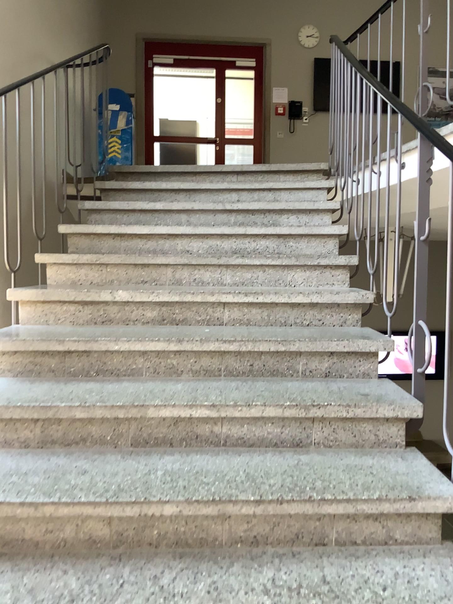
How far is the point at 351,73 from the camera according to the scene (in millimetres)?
2826

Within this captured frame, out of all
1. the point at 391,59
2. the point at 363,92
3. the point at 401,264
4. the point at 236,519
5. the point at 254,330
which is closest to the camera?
the point at 236,519

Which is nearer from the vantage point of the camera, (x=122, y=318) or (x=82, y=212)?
(x=122, y=318)

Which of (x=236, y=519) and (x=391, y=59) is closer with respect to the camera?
(x=236, y=519)

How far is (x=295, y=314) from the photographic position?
7.23 feet

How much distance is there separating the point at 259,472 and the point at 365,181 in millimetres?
1475

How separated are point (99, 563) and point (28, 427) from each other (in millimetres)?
529

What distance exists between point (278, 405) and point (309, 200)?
179cm

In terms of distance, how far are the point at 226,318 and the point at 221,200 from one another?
1201 millimetres

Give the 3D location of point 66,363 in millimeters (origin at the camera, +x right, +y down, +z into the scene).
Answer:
(-626, 267, 1970)

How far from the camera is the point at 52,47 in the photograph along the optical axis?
149 inches

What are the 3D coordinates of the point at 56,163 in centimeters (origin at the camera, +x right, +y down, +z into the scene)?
(-129, -101, 383)

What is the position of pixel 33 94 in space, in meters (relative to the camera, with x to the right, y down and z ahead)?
(-1.20, -1.26, 3.14)

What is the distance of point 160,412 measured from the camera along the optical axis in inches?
64.8

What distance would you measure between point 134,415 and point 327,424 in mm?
637

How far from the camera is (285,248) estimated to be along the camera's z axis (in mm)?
2723

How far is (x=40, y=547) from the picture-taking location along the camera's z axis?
135 centimetres

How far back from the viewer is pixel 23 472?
4.89 feet

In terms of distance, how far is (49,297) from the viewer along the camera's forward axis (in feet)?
7.36

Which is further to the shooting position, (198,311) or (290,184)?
(290,184)

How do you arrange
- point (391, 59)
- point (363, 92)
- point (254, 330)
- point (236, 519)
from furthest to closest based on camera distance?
point (391, 59) > point (363, 92) > point (254, 330) > point (236, 519)

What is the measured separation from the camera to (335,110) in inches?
117

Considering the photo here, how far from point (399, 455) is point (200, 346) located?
81 centimetres
